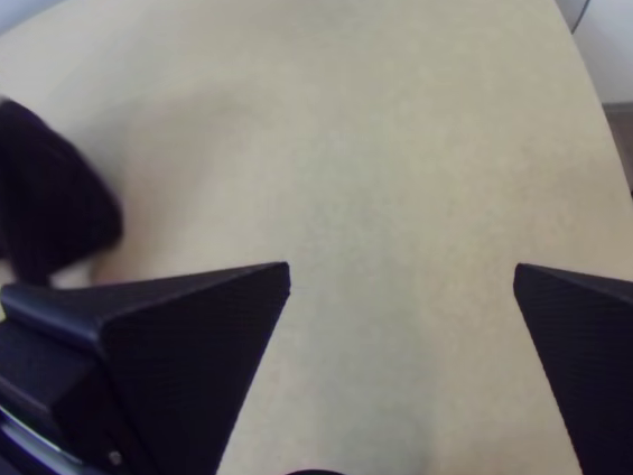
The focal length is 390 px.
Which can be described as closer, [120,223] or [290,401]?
[290,401]

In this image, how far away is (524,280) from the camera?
9.6cm

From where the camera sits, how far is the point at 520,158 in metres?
0.289

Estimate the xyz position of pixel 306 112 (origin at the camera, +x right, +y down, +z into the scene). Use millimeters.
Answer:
(-11, -111, 333)

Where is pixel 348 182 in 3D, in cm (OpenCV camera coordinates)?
(2.6, -4.5, 31.2)

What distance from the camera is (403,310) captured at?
0.282 metres

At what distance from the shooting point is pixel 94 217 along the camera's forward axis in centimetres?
31.3

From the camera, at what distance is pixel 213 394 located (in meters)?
0.078

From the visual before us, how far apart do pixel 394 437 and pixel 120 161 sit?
355 mm

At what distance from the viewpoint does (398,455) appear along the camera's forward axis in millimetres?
259

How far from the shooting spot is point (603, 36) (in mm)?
659

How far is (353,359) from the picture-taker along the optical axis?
11.10 inches

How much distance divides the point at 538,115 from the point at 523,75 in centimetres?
4.7

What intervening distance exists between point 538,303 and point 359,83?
292 millimetres

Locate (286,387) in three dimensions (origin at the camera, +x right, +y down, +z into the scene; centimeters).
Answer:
(-2.8, 11.7, 28.6)

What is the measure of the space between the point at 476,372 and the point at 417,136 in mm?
200

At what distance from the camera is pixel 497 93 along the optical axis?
0.305m

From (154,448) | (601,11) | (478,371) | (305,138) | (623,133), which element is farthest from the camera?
(623,133)

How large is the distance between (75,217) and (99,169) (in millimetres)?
87

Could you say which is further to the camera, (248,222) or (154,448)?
(248,222)

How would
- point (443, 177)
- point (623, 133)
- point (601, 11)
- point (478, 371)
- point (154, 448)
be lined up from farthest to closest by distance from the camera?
1. point (623, 133)
2. point (601, 11)
3. point (443, 177)
4. point (478, 371)
5. point (154, 448)

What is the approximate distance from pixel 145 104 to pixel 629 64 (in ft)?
3.930

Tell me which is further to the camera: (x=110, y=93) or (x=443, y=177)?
(x=110, y=93)
